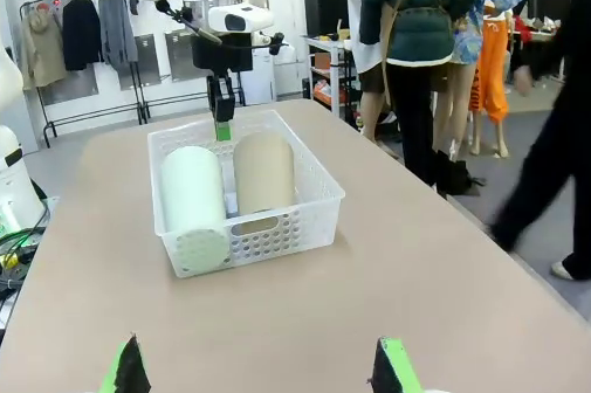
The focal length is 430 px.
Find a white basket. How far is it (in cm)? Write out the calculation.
Position in the image: (302, 227)
Edges: (153, 209), (324, 168)
Size in the image = sqrt((324 - 153)^2 + (209 - 168)^2) = 176 px
Real size: about 20.9 cm
Depth = focal length * real size / size in the image = 430 * 20.9 / 176 = 51.1 cm
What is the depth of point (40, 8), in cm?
318.2
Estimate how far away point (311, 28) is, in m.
3.891
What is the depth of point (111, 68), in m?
3.614
